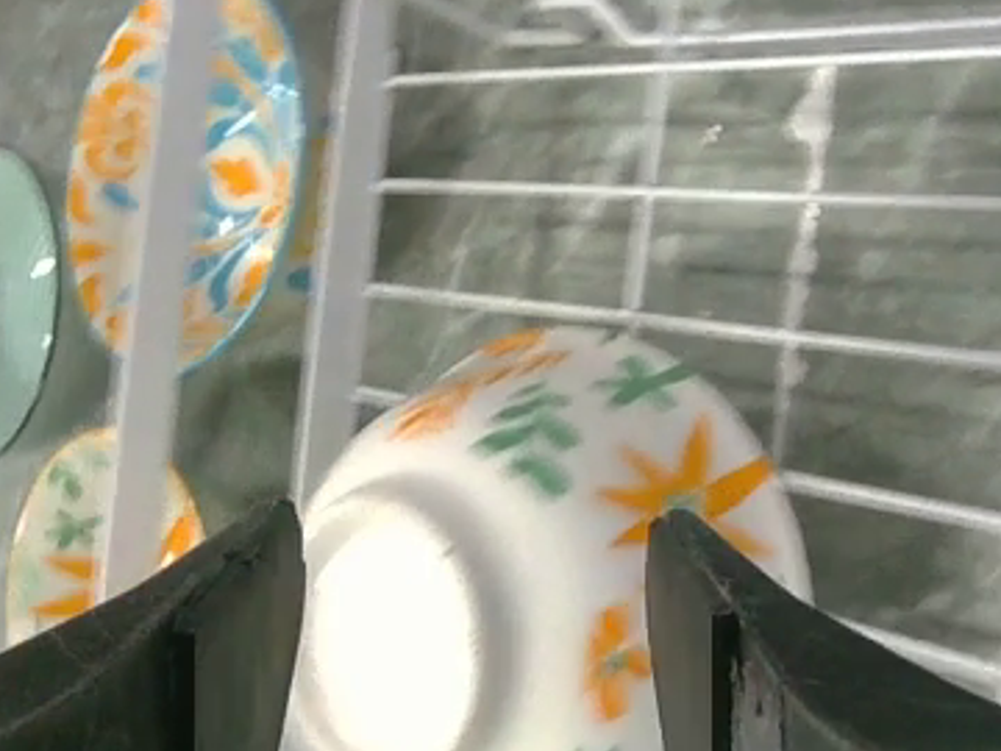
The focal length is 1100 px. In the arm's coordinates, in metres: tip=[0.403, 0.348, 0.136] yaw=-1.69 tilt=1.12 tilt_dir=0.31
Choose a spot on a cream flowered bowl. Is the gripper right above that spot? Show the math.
Cream flowered bowl: at (474, 699)
Going straight down, the gripper lands at: (765, 512)
Offset right in the picture ≈ -0.027 m
Offset up in the picture ≈ -0.030 m
Picture right, in the arm's axes = (cos(yaw), sin(yaw)) = (cos(-1.69), sin(-1.69)) = (-0.119, -0.993)
Picture up, in the arm's axes = (-sin(yaw), cos(yaw)) = (0.993, -0.119)
Move = offset right * picture right + offset up * picture up = -0.027 * (-0.119, -0.993) + (-0.030) * (0.993, -0.119) = (-0.027, 0.030) m
Goal = tip + move = (0.403, 0.348) + (-0.027, 0.030) = (0.376, 0.378) m
Length of the move = sqrt((-0.027)^2 + 0.030^2) = 0.040 m
Lined up (within 0.02 m)? 0.040 >= 0.02, so no
